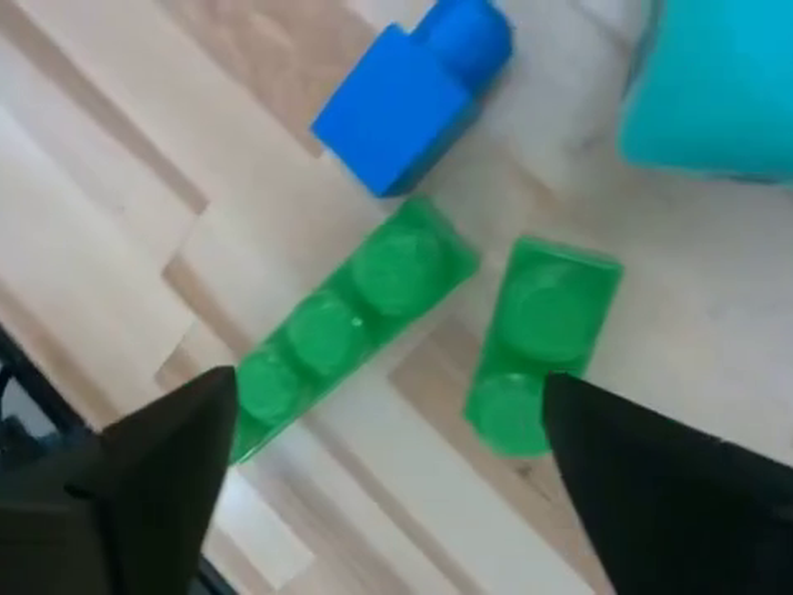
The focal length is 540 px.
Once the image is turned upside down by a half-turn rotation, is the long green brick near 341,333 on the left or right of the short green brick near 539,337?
right

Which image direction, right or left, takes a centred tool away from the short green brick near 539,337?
left

